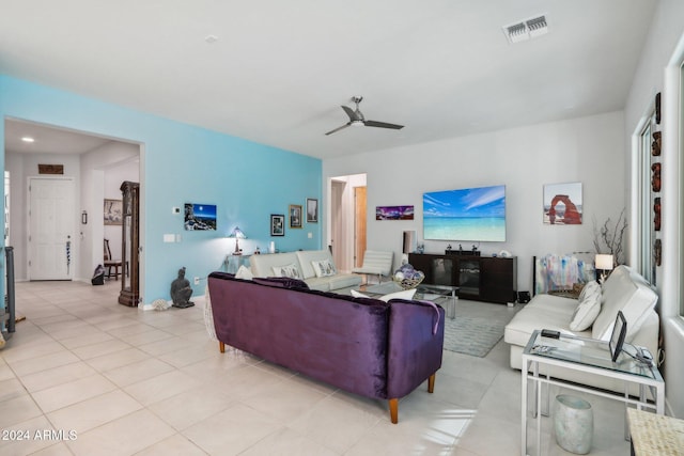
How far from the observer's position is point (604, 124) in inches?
203

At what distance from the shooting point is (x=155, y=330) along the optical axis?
13.9 ft

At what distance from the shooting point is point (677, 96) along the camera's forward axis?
7.68ft

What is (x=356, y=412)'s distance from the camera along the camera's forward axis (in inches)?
93.5

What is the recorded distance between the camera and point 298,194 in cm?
788

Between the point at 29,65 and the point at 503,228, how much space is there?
22.1 feet

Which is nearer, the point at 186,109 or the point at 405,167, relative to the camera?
the point at 186,109

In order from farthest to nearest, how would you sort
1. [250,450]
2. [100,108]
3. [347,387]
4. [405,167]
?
[405,167] → [100,108] → [347,387] → [250,450]

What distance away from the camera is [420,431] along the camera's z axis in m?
2.16

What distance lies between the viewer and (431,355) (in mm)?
2553

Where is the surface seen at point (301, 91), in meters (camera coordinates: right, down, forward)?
(-0.50, -1.72, 4.33)

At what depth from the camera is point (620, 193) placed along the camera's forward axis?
5051mm

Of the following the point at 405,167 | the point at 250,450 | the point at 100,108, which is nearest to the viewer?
the point at 250,450

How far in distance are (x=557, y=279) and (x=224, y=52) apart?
5602mm

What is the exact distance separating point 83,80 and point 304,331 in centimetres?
403

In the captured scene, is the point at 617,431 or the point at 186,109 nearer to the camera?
the point at 617,431

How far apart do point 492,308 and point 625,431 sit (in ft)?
11.2

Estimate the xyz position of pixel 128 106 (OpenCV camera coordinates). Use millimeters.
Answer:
(-3038, -1736, 4910)

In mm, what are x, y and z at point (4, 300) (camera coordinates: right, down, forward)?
(-3983, 858, 4070)

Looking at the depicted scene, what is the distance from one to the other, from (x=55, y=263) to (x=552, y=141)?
10.6 metres

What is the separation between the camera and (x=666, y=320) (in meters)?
2.35

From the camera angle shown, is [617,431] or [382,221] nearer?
[617,431]

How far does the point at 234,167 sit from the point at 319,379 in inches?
192
